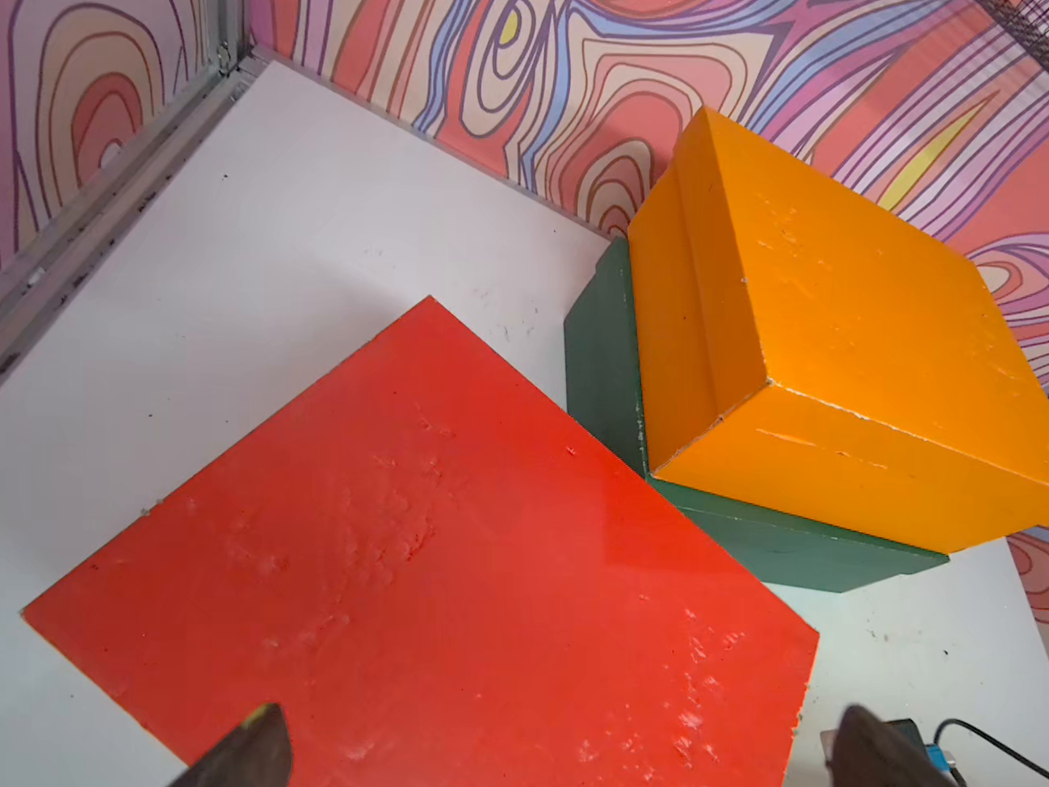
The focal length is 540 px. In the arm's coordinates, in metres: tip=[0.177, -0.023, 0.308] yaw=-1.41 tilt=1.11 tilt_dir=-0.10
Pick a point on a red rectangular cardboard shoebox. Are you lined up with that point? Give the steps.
Red rectangular cardboard shoebox: pixel (444, 580)
Where the gripper would land, going straight down: (361, 775)
Offset right in the image ≈ 0.026 m
Offset up in the image ≈ 0.080 m
Image right, in the arm's axes = (cos(yaw), sin(yaw)) = (cos(-1.41), sin(-1.41)) = (0.160, -0.987)
Image up, in the arm's axes = (-sin(yaw), cos(yaw)) = (0.987, 0.160)
Move = offset right × image right + offset up × image up = 0.026 × (0.160, -0.987) + 0.080 × (0.987, 0.160) = (0.083, -0.013) m
Target = tip + move = (0.177, -0.023) + (0.083, -0.013) = (0.260, -0.036) m
Length of the move = √(0.083² + (-0.013)²) = 0.084 m
Lined up (within 0.02 m)? 0.084 ≥ 0.02, so no
